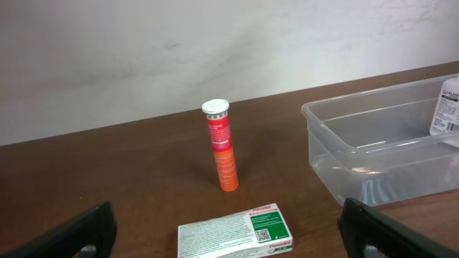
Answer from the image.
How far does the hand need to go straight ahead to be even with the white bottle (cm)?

25.7 centimetres

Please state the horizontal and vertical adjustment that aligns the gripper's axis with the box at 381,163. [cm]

right by 16.0 centimetres / down by 6.7 centimetres

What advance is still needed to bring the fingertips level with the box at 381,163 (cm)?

13.2 centimetres

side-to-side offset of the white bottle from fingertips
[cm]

right by 33.4 centimetres

